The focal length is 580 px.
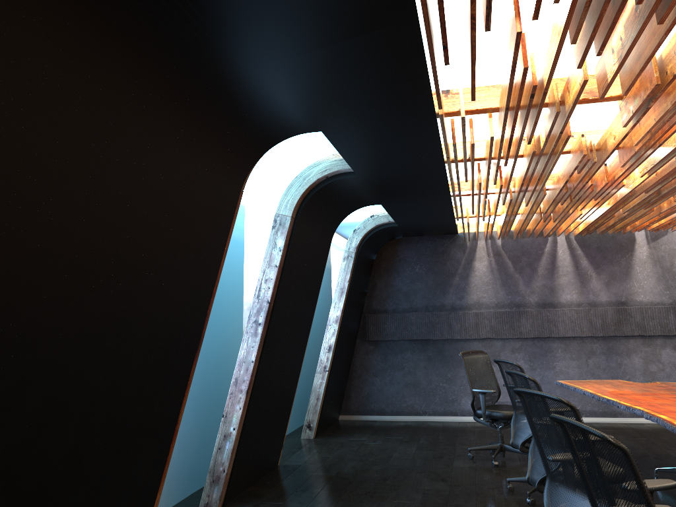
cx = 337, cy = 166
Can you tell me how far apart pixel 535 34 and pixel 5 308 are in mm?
3611

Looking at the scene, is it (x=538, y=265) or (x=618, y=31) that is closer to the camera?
(x=618, y=31)

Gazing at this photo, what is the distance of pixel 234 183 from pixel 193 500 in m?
3.36

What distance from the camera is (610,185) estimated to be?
5.96 metres

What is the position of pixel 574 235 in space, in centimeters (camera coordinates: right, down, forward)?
(395, 115, 965)

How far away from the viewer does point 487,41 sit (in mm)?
4206

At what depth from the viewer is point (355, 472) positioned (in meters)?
6.44

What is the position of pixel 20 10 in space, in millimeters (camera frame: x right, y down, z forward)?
(-1206, -592, 2200)

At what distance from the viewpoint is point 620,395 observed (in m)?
5.95

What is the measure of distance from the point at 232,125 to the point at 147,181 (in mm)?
797

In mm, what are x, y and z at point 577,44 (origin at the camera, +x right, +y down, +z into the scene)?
(1260, -643, 3049)

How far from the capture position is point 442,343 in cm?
984

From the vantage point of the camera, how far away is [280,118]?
410 centimetres

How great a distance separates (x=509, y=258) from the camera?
9936 mm

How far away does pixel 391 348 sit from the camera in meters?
10.00

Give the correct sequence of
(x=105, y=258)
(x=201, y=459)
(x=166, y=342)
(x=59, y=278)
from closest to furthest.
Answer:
(x=59, y=278), (x=105, y=258), (x=166, y=342), (x=201, y=459)

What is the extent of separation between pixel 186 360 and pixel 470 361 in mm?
4340

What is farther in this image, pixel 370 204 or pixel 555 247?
pixel 555 247

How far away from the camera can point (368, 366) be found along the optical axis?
10.0m

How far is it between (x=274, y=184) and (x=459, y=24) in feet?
16.0

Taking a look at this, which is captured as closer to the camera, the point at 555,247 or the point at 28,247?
the point at 28,247

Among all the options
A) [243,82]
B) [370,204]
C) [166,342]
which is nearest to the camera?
[243,82]

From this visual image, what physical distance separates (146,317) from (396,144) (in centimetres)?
236
